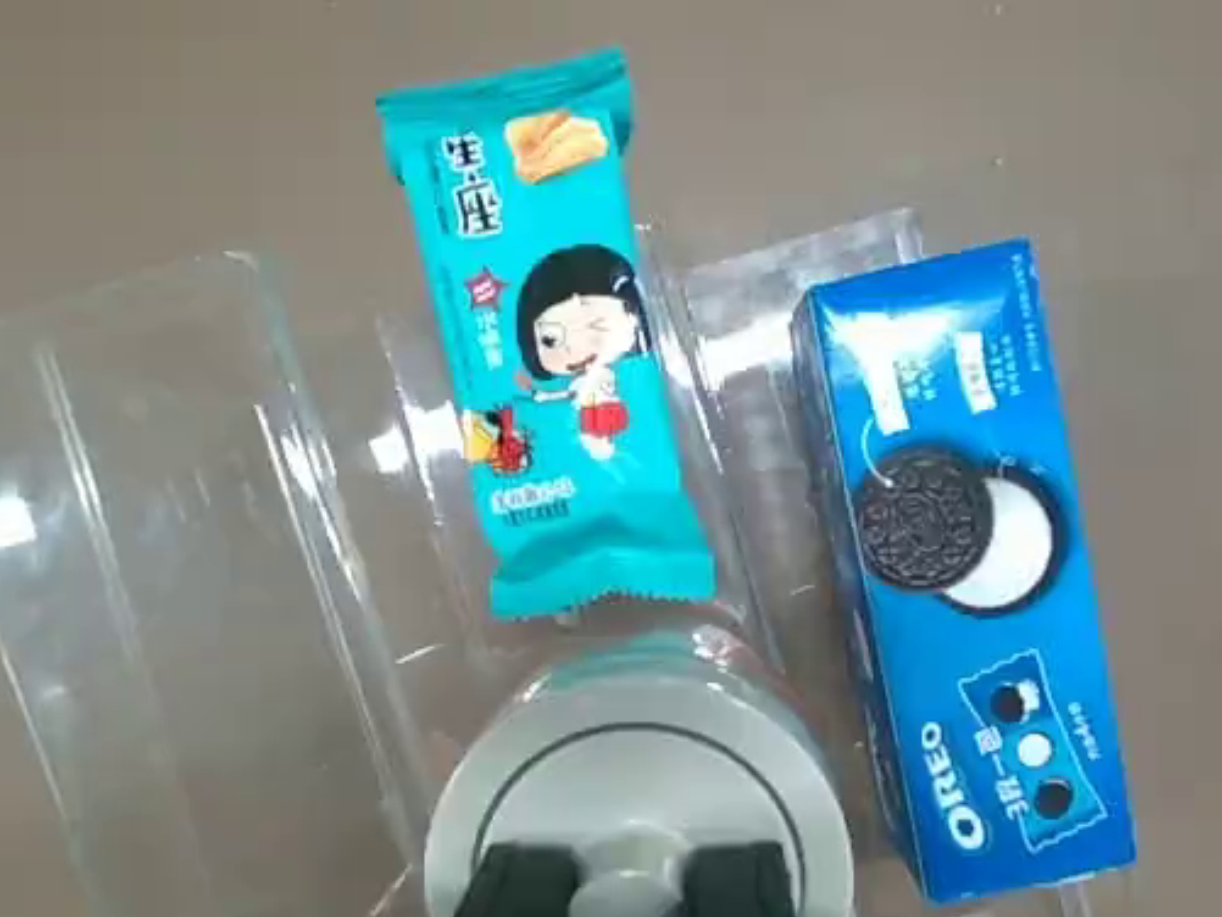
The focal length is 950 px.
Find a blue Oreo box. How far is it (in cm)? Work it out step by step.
Position in the image: (923, 359)
Opposite edges: (906, 266), (1019, 887)
Size in the image = sqrt((1019 - 906)**2 + (887 - 266)**2) = 631 px
Physical size ~ 17.3 cm
Depth = focal length * physical size / size in the image = 950 * 17.3 / 631 = 26.0 cm
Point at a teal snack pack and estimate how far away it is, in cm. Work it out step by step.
Position in the image: (506, 159)
Opposite edges: (500, 78), (592, 599)
Size in the image = sqrt((592 - 500)**2 + (599 - 78)**2) = 529 px
Physical size ~ 11.8 cm
Depth = focal length * physical size / size in the image = 950 * 11.8 / 529 = 21.2 cm
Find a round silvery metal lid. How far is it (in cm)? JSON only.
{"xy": [635, 767], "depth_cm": 16.0}
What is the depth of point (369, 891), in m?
0.35
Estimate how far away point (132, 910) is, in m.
0.35
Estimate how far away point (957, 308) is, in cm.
24.8
